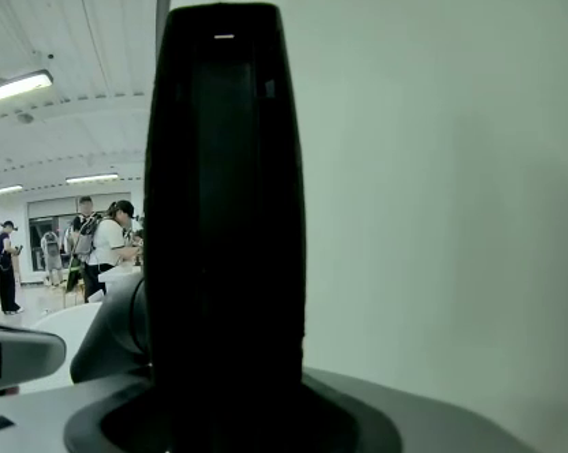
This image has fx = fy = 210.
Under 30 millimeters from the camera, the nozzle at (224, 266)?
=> no
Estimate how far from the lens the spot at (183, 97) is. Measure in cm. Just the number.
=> 6.3
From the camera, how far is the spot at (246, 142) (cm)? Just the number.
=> 6.8
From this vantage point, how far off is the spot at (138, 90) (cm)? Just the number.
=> 197.0
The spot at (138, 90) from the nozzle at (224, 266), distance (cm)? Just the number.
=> 309.8
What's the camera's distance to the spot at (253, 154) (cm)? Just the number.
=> 6.8
